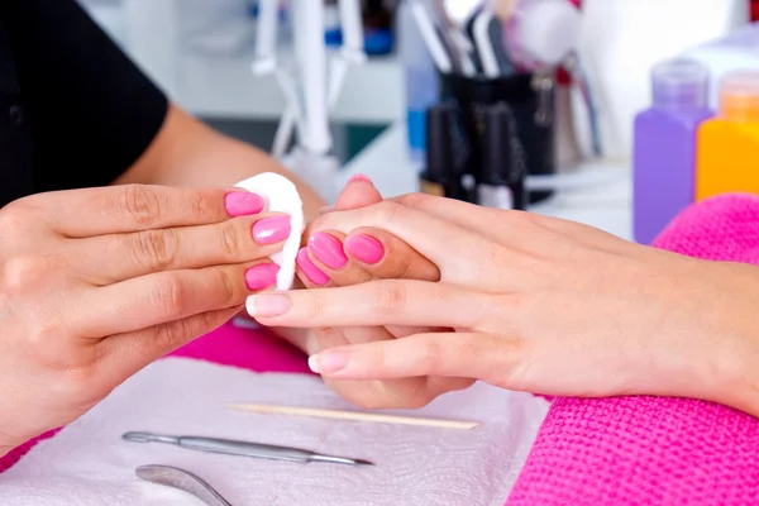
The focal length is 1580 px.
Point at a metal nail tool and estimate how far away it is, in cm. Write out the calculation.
Pixel: (240, 448)
Edge pixels: (124, 435), (372, 463)
Apparent size = √((372 − 124)² + (463 − 435)²) = 250 px
Physical size ≈ 12.2 cm
Depth = focal length × physical size / apparent size = 1580 × 12.2 / 250 = 77.1 cm
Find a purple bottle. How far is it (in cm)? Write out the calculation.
Pixel: (668, 146)
Edge pixels: (648, 243), (686, 60)
Apparent size = √((686 − 648)² + (243 − 60)²) = 187 px
Physical size ≈ 11.6 cm
Depth = focal length × physical size / apparent size = 1580 × 11.6 / 187 = 98.0 cm
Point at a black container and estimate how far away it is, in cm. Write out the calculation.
Pixel: (525, 117)
Edge pixels: (444, 75), (554, 163)
Apparent size = √((554 − 444)² + (163 − 75)²) = 141 px
Physical size ≈ 9.6 cm
Depth = focal length × physical size / apparent size = 1580 × 9.6 / 141 = 107.6 cm
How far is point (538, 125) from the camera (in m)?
1.083
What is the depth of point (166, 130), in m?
1.020
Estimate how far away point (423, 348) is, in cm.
73.9
